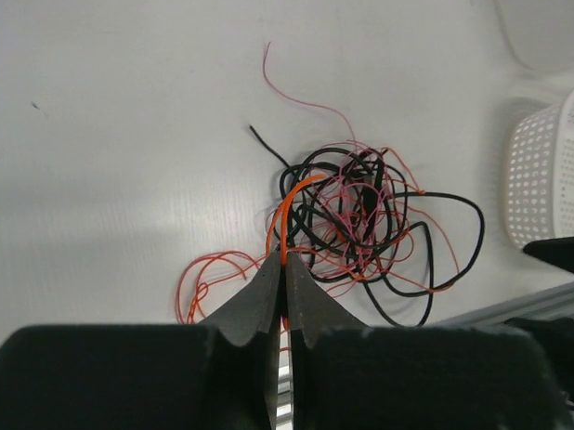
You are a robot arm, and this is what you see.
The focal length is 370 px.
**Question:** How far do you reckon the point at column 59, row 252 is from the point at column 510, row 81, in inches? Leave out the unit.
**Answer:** 23.3

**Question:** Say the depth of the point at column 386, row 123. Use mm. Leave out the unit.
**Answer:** 430

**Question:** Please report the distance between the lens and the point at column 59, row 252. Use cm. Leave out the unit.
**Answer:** 30.2

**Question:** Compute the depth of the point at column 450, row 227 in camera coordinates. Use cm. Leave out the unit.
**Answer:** 46.5

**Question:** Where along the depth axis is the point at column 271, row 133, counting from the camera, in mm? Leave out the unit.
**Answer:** 374

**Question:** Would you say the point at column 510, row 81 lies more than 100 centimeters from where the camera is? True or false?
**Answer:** False

